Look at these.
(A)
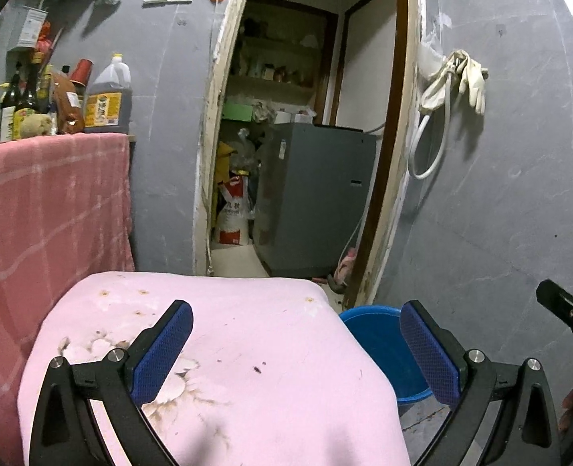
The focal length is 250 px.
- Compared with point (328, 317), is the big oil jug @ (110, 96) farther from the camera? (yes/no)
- Yes.
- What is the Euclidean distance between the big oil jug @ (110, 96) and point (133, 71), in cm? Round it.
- It's about 12 cm.
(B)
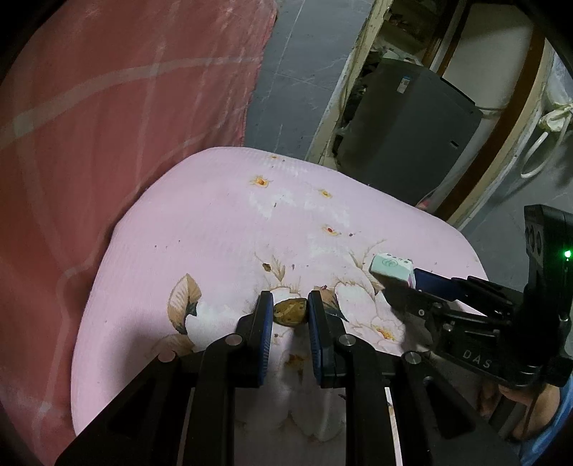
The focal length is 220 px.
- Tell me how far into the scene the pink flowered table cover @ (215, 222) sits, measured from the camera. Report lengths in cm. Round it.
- The depth is 15 cm.
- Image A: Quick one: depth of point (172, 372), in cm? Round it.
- About 22 cm.
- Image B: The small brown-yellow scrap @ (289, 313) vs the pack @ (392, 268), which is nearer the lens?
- The small brown-yellow scrap is the nearer one.
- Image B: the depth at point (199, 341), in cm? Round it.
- The camera is 9 cm from point (199, 341).
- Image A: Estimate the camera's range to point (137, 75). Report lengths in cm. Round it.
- Point (137, 75) sits about 52 cm away.
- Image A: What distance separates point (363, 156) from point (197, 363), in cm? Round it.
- My estimate is 124 cm.
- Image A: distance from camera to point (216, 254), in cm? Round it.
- Somewhere near 156 cm.
